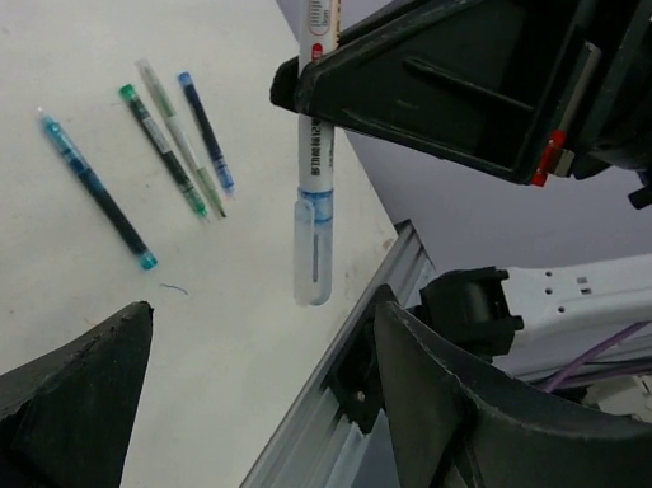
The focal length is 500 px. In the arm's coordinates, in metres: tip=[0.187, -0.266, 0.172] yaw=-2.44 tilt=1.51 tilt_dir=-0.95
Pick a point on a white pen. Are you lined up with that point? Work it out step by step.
White pen: pixel (317, 261)
Going straight down, the gripper lands at: (10, 412)
Offset right in the picture ≈ 0.014 m
Offset up in the picture ≈ 0.021 m
Picture right, in the arm's axes = (cos(yaw), sin(yaw)) = (cos(-2.44), sin(-2.44)) = (-0.764, -0.645)
Picture up, in the arm's axes = (-sin(yaw), cos(yaw)) = (0.645, -0.764)
Move = offset right * picture right + offset up * picture up = 0.014 * (-0.764, -0.645) + 0.021 * (0.645, -0.764) = (0.003, -0.025) m
Goal = tip + move = (0.187, -0.266) + (0.003, -0.025) = (0.190, -0.291) m
Length of the move = sqrt(0.003^2 + (-0.025)^2) = 0.025 m
Lined up (within 0.02 m)? 0.025 >= 0.02, so no
